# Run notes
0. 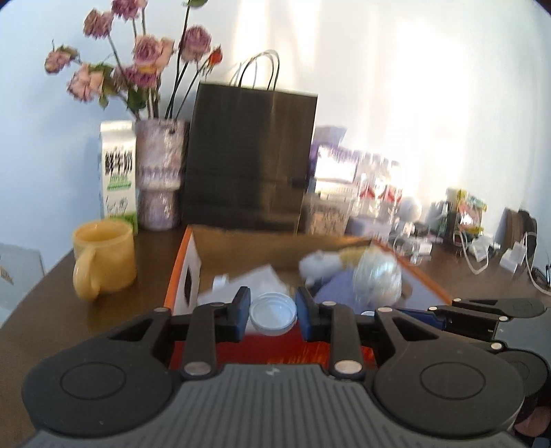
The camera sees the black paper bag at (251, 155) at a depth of 51.4 centimetres.
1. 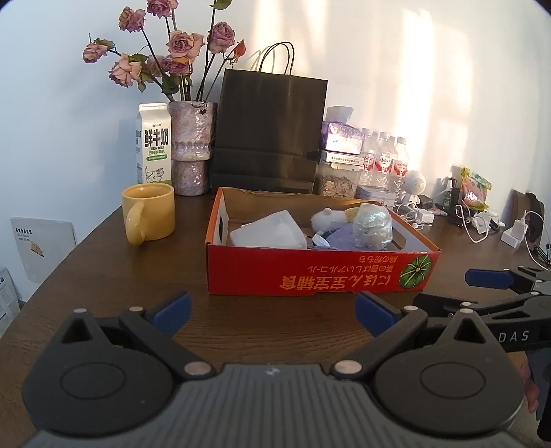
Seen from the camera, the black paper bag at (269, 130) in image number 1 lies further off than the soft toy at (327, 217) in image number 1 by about 12.2 centimetres.
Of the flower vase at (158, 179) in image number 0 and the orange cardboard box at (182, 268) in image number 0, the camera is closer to the orange cardboard box.
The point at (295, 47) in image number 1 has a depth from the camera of 58.6 centimetres.
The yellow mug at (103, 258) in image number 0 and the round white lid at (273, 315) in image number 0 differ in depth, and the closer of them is the round white lid.
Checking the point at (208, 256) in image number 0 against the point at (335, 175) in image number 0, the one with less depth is the point at (208, 256) in image number 0.
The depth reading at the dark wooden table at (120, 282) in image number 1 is 29.4 centimetres.
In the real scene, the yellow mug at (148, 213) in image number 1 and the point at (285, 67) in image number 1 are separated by 53.8 centimetres, point to point.
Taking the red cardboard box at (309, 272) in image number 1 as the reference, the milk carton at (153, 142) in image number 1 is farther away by 21.1 centimetres.
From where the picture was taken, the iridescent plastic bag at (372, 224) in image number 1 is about 34.1 centimetres away.
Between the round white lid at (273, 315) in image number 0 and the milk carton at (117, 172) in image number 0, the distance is 44.4 centimetres.
